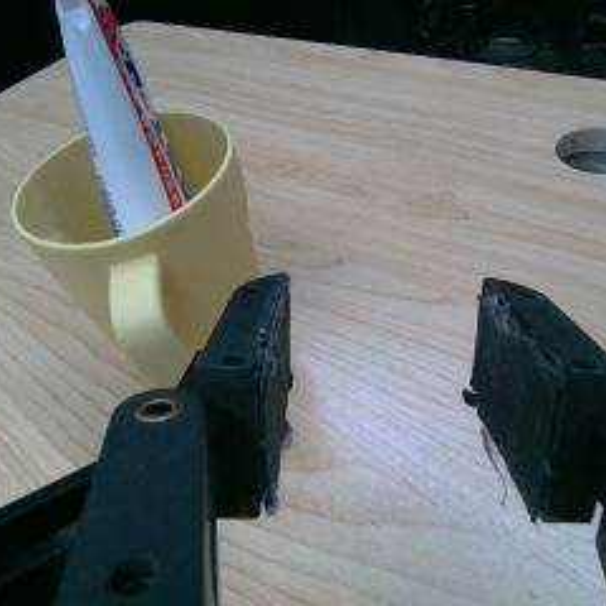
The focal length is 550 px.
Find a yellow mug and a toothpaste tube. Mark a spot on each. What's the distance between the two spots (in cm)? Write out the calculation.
Yellow mug: pixel (152, 281), depth ≈ 17.8 cm
Toothpaste tube: pixel (142, 183), depth ≈ 20.0 cm
Difference in the image plane ≈ 3.8 cm
Depth difference = 20.0 - 17.8 = 2.2 cm
Distance = √(difference in the image plane² + depth difference²) = √(3.8² + 2.2²) = 4.4 cm
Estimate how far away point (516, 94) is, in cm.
39.2
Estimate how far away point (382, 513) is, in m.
0.206
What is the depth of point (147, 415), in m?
0.071
